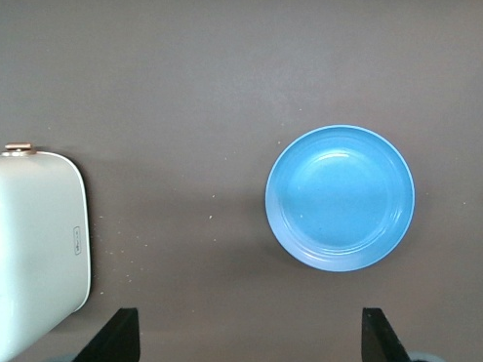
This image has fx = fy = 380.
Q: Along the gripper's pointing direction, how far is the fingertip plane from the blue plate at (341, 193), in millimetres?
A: approx. 357 millimetres
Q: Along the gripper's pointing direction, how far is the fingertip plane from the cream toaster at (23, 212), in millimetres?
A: approx. 237 millimetres
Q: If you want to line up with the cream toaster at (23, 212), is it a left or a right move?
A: left
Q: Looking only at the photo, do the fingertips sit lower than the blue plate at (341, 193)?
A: yes
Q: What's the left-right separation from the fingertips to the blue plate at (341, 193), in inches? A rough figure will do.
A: right: 4 inches
